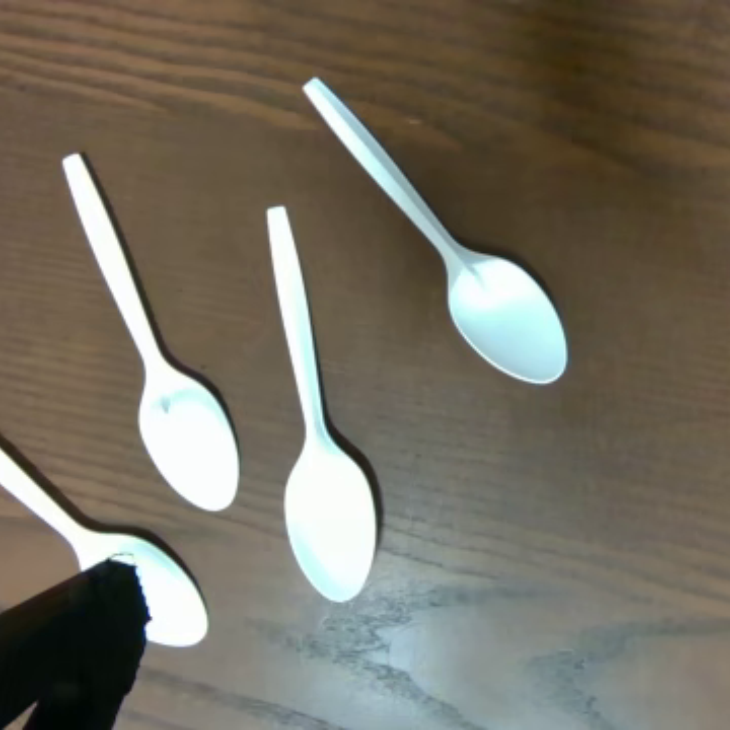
pointing line of jaws within 1.6 cm of the spoon at (503, 311)
=> no
how far is the spoon at (503, 311) in front of gripper along the direction its pointing
Tell me briefly.
=> The approach-axis offset between the TCP and the spoon at (503, 311) is 18.6 cm.
